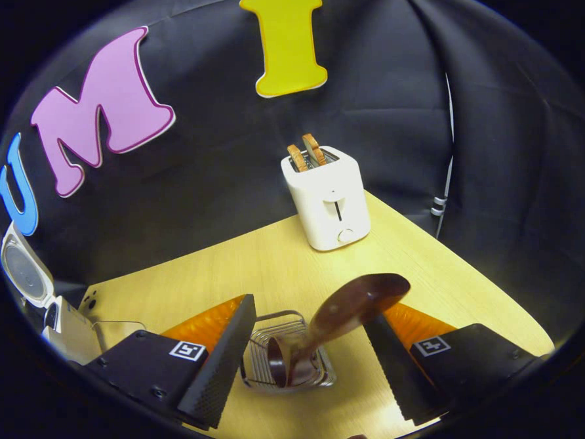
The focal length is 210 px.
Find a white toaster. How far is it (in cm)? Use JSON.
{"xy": [325, 187], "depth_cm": 31.1}
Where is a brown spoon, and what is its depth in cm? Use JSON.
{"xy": [368, 293], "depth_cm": 8.1}
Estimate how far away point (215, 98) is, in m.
0.31
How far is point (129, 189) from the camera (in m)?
0.33
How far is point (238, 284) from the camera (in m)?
0.36
